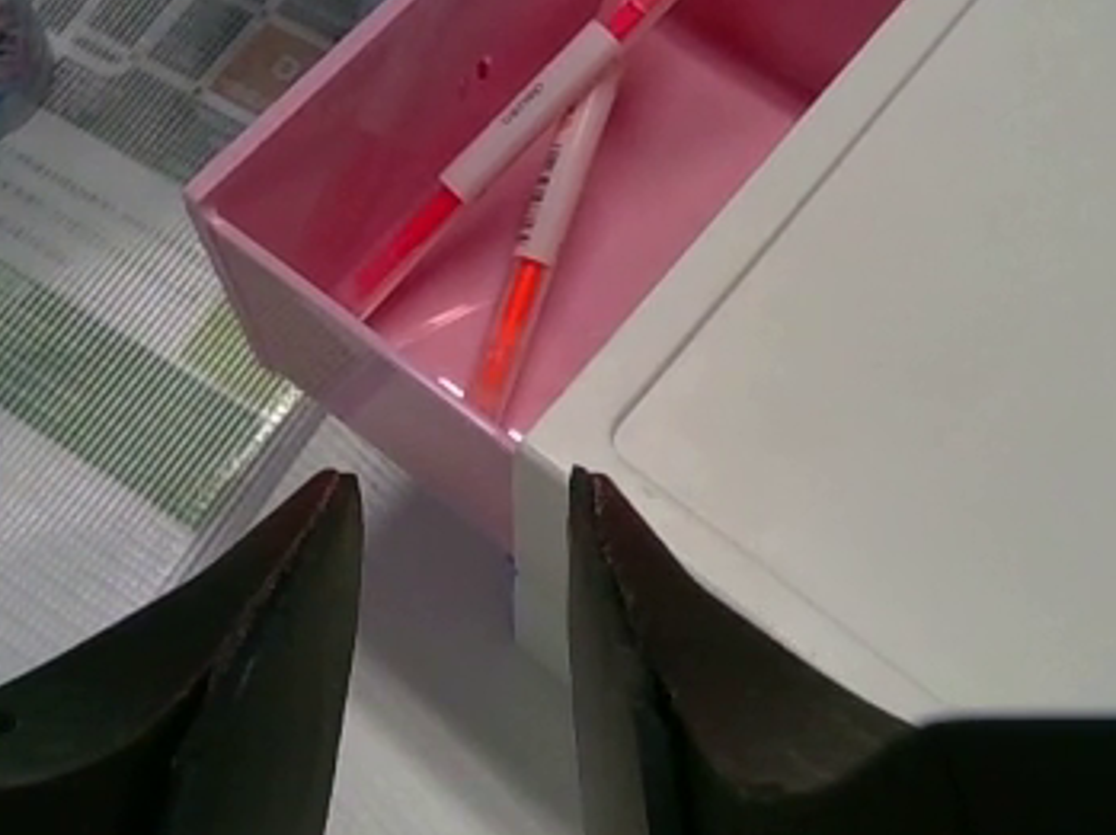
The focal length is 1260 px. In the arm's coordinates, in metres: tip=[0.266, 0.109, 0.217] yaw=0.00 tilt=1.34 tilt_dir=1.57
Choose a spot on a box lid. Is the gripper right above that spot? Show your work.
Box lid: at (1095, 375)
Spot straight below the gripper: (479, 757)
Offset right in the image ≈ 0.103 m
Offset up in the image ≈ 0.039 m
Image right, in the arm's axes = (cos(yaw), sin(yaw)) = (cos(0.00), sin(0.00)) = (1.000, 0.000)
Image up, in the arm's axes = (-sin(yaw), cos(yaw)) = (0.000, 1.000)
Move = offset right × image right + offset up × image up = 0.103 × (1.000, 0.000) + 0.039 × (0.000, 1.000) = (0.103, 0.039) m
Target = tip + move = (0.266, 0.109) + (0.103, 0.039) = (0.369, 0.148) m
Length of the move = √(0.103² + 0.039²) = 0.110 m
Lined up (within 0.02 m)? 0.110 ≥ 0.02, so no
